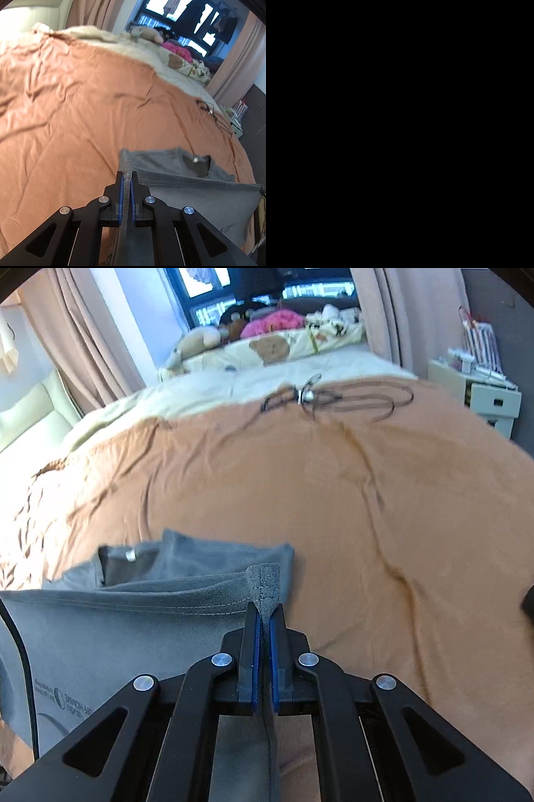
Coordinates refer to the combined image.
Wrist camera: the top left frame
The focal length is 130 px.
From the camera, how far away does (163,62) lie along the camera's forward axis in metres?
1.28

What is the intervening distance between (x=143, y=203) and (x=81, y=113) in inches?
12.56

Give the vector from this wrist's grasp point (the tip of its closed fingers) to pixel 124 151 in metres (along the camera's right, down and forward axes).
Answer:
(-0.011, 0.001, 0.165)

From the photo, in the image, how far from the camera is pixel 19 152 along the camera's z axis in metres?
0.18

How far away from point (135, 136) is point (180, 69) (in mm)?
1375

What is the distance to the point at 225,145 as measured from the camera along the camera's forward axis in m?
0.56

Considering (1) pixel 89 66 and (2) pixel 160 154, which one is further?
(1) pixel 89 66

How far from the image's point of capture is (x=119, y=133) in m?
0.34

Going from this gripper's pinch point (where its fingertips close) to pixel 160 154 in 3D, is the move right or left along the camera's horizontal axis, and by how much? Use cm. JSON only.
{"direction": "right", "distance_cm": 8.6}

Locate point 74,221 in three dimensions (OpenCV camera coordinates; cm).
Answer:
(-3.2, 5.0, 5.2)

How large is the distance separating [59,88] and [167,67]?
3.761 feet

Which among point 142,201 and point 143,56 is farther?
point 143,56

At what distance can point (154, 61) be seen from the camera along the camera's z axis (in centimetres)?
77.4

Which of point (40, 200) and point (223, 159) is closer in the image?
point (40, 200)

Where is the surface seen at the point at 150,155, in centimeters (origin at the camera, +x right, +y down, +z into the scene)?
(4.7, 5.9, 32.1)

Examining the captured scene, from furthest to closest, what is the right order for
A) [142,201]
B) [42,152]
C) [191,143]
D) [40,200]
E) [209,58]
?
[209,58], [191,143], [42,152], [40,200], [142,201]

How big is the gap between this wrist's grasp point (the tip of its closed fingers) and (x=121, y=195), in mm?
52

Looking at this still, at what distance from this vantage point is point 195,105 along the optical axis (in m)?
0.70

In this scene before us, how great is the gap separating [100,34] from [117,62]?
0.33 m

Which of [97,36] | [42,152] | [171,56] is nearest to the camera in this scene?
[42,152]

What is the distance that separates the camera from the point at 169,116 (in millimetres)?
488

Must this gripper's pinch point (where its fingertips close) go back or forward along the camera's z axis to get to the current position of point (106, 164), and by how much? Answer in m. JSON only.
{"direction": "forward", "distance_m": 0.138}

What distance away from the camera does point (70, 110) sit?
32.2 centimetres

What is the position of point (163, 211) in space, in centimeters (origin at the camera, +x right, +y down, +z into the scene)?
(1.8, 4.4, 6.0)

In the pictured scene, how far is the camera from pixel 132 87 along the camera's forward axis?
1.730 feet

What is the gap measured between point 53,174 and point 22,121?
0.574 feet

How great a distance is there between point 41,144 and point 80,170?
112 mm
